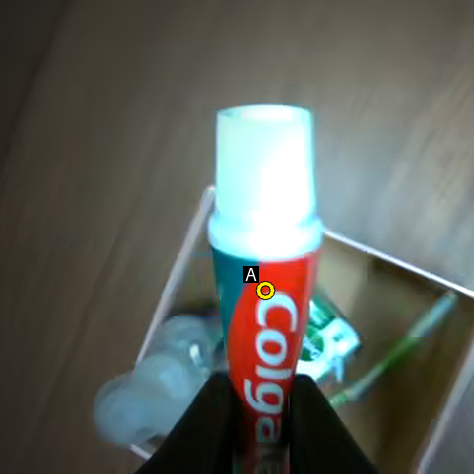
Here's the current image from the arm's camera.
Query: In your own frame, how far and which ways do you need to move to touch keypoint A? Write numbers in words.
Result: right by zero centimetres, up by three centimetres, back by one centimetre
